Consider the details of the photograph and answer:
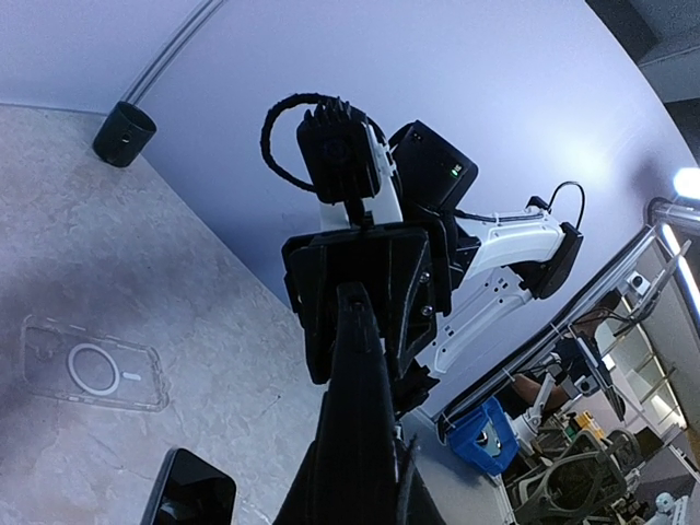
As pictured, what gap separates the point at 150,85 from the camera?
2.356 feet

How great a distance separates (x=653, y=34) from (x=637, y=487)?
13.054ft

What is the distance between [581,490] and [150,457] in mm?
2389

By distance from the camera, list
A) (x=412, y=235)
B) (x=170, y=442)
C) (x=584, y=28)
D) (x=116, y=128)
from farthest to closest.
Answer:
(x=584, y=28), (x=116, y=128), (x=170, y=442), (x=412, y=235)

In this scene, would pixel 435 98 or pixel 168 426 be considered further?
pixel 435 98

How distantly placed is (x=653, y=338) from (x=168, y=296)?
5664mm

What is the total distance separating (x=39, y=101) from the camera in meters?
0.479

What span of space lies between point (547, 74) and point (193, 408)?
2.733 feet

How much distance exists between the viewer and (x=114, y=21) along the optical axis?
49.2 cm

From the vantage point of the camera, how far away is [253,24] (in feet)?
2.224

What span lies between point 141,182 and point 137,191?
0.044 m

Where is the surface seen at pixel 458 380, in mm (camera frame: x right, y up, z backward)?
(244, -265, -829)

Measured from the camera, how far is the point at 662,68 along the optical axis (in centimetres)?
201.0

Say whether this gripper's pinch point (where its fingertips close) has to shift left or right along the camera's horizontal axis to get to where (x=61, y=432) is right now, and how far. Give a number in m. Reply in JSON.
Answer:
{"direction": "left", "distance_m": 0.226}

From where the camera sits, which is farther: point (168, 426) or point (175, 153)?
point (175, 153)

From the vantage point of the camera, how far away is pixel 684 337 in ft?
11.193

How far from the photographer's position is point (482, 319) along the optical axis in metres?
0.584

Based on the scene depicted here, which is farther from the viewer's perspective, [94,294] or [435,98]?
[435,98]

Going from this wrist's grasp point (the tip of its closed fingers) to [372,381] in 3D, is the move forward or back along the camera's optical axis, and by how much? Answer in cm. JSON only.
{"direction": "back", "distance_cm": 2.6}

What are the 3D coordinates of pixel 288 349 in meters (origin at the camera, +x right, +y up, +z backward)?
(-0.102, -0.140, -0.612)

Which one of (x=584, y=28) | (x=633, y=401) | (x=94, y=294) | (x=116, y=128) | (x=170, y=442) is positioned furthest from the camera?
(x=633, y=401)

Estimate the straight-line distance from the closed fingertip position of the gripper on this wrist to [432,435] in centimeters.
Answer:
77.8

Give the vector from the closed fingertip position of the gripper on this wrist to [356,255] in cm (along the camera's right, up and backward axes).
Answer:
(0.1, 5.5, -12.1)

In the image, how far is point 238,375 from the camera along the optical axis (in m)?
0.464

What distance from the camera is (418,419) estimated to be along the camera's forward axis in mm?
791

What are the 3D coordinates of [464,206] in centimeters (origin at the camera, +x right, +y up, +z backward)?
(22.3, 11.2, -73.6)

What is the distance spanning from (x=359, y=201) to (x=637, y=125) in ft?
2.691
